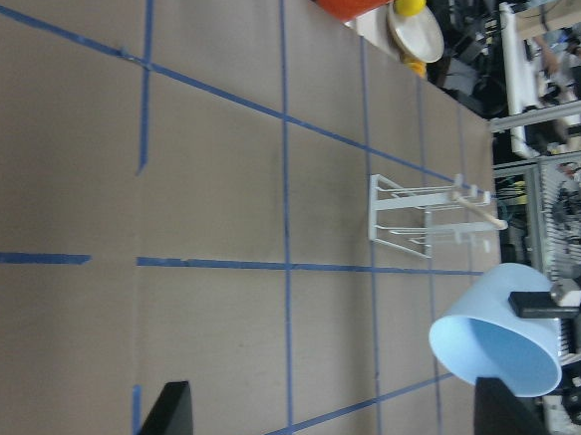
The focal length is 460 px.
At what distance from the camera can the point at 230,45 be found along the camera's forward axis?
2.207 feet

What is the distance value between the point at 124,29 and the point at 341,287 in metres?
0.520

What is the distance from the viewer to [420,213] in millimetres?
1052

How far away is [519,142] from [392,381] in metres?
1.476

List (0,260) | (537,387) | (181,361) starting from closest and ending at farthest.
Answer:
(537,387) < (0,260) < (181,361)

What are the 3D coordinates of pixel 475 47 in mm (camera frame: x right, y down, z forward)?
(529, -486, 1318)

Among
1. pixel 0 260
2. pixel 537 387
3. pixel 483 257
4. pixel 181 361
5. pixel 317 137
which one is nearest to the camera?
pixel 537 387

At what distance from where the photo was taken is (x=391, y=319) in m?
0.921

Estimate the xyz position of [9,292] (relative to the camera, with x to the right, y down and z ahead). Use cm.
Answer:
(-26.3, 7.0, 43.3)

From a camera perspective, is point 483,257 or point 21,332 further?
point 483,257

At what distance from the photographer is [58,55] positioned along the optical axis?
48.7 cm

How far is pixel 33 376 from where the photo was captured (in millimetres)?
441

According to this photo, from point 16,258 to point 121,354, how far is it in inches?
5.89

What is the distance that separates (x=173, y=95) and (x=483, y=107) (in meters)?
1.152

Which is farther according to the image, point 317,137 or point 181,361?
point 317,137

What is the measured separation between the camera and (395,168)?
996mm

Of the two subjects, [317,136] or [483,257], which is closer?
[317,136]

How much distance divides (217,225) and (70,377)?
25.1 cm

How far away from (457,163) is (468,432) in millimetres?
686

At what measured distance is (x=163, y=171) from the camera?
0.569 meters

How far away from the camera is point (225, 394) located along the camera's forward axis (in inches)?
23.82

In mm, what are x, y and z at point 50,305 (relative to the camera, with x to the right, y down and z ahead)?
(-238, 87, 458)

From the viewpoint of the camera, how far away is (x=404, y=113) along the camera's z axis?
3.435ft
